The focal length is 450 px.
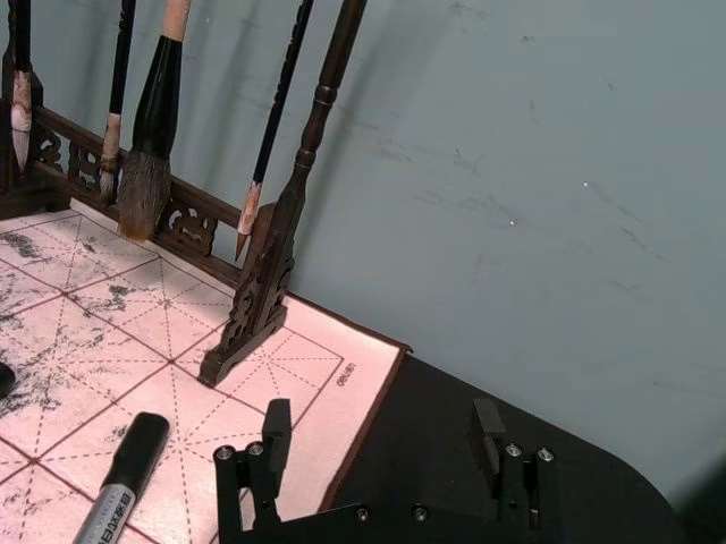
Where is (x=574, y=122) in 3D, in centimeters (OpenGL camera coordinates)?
(16.4, 11.4, -33.9)

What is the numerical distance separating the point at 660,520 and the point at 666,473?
0.087 metres

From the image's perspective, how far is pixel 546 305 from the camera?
1.275 ft

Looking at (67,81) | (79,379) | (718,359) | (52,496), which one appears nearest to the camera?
(52,496)

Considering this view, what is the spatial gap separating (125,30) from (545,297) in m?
0.373

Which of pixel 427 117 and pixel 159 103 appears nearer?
pixel 159 103

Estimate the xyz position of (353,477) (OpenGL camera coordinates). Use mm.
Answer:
(-4, -130, -281)

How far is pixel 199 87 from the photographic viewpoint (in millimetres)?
413

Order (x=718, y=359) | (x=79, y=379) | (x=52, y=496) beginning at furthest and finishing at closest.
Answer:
(x=718, y=359) > (x=79, y=379) > (x=52, y=496)

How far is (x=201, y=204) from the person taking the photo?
318 mm

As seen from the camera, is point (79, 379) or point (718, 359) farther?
point (718, 359)

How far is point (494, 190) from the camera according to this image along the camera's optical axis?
37.1 cm

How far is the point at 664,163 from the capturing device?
33.1 cm

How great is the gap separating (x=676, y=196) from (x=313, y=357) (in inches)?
12.16

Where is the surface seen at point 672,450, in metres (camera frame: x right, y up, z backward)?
(0.282, -0.162, -0.400)

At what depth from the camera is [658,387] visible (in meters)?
0.385

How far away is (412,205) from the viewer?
15.49 inches

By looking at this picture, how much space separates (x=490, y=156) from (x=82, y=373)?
0.334 m

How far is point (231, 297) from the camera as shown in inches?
15.90

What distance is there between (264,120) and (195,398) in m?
0.250

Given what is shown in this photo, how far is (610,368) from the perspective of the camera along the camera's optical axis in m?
0.391

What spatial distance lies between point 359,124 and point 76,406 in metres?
0.292

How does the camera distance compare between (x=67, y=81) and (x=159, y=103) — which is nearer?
(x=159, y=103)
